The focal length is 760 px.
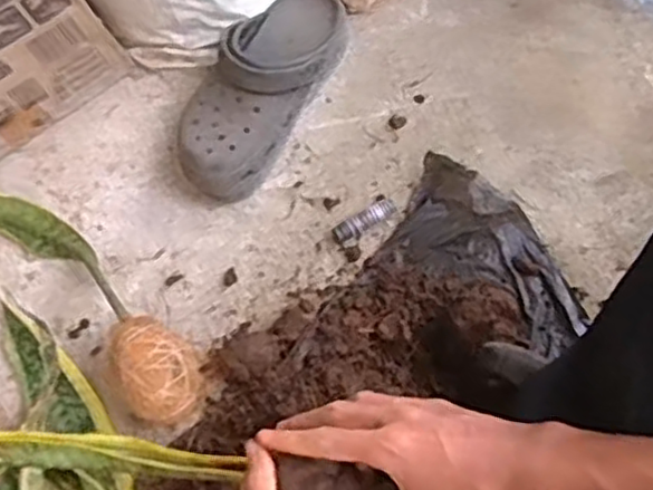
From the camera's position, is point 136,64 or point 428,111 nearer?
point 428,111

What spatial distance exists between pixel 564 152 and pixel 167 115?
0.41 m

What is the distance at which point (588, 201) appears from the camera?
69.5 centimetres

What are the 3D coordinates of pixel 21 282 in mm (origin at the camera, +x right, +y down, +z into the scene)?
(-280, 30, 772)

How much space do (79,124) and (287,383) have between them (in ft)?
1.21

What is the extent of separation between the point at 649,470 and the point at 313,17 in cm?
54.6

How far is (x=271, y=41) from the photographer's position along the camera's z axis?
2.556 ft

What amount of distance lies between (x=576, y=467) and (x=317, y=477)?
0.16 metres

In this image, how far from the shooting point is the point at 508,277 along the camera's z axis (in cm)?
68.4

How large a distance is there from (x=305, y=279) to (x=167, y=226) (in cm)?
14.5

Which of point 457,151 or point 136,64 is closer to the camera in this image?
point 457,151

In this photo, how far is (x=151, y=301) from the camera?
0.74m

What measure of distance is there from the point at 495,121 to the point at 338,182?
0.17m

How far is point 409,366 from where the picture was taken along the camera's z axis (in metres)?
0.65

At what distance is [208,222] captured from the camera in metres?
0.75

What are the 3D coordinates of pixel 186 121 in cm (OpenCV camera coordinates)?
(-12.8, -12.0, 73.1)

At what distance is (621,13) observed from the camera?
0.76m

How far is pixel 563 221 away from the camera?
27.23 inches

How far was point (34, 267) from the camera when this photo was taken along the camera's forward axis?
0.78 m

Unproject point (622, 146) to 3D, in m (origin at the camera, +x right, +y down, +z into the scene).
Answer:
(0.290, -0.096, 0.706)
